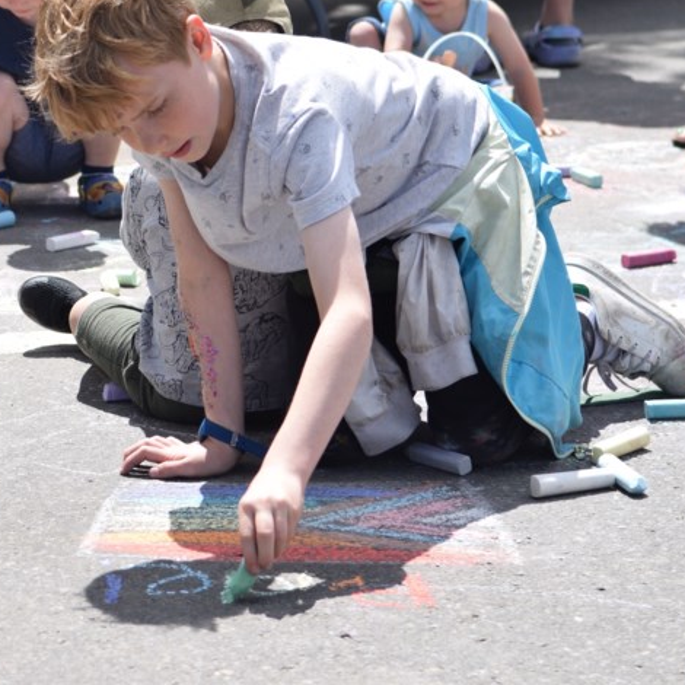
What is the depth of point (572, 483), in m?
5.420
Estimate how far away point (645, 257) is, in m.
7.669
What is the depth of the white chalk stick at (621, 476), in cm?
545.7
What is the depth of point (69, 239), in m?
8.231
